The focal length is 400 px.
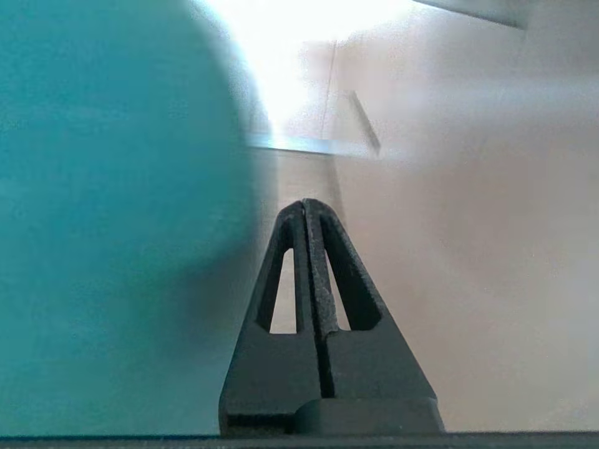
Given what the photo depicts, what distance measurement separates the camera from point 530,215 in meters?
0.38

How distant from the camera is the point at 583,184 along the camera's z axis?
32.6 centimetres

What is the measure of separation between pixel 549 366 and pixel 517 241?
0.12 meters

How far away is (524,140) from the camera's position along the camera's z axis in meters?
0.39

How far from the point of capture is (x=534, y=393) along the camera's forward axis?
0.36 m

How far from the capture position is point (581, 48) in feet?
1.07

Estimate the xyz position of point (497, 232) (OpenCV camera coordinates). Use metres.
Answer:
(0.203, 0.008, 0.426)

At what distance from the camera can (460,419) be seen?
46.8 centimetres

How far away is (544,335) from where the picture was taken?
0.35 metres

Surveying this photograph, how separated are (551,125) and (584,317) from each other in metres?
0.16

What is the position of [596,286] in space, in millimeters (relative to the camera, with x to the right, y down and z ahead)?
(215, 45, 305)

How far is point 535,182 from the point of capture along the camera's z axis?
375 millimetres

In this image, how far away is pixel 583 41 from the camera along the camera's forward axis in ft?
1.06

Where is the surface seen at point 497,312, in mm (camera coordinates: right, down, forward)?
(200, 89, 420)
